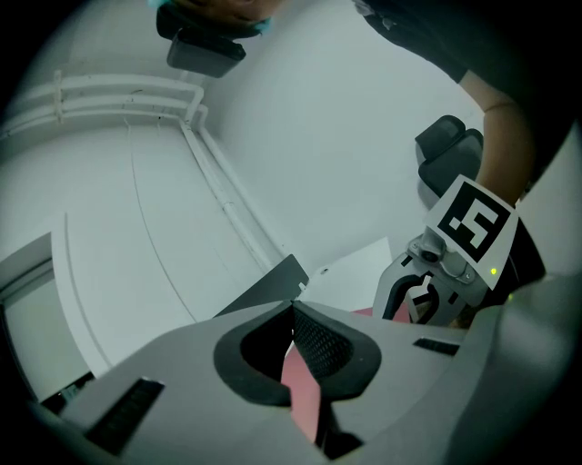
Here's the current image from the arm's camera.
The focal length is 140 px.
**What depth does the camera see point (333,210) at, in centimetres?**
About 91.3cm

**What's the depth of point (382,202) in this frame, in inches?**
About 30.4in

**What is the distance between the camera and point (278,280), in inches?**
About 30.8in

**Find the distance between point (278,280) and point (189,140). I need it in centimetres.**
About 141.2cm

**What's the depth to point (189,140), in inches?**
About 36.5in

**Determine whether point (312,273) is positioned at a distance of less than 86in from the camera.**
Yes

